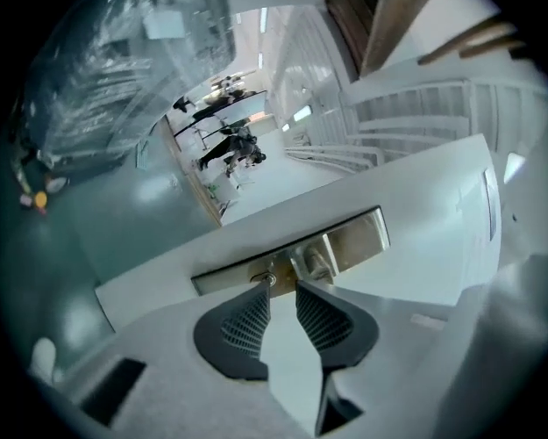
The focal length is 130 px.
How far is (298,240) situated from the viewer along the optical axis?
0.488 ft

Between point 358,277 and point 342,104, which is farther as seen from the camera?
point 342,104

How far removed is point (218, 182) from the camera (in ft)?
7.914

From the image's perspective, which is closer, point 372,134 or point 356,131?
point 372,134

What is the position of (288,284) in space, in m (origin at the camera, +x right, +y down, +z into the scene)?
(0.018, 0.080, 0.152)

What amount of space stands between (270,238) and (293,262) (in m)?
0.039

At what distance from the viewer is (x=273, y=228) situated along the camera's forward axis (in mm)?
151

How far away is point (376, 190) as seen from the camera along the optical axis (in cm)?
14.2

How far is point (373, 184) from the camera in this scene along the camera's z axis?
0.142 meters

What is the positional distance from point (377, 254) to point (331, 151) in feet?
9.216

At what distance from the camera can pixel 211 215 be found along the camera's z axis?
1.908 m

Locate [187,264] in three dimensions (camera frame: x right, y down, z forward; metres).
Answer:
(-0.124, 0.064, 0.165)

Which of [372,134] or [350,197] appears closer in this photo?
[350,197]

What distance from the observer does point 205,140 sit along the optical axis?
8.755ft

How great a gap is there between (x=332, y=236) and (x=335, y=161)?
281.7 cm

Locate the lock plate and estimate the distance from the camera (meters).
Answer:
[346,245], 0.145 meters

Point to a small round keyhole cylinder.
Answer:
(264, 277)

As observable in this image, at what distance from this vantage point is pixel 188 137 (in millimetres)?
2064

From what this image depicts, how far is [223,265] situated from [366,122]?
2.037m
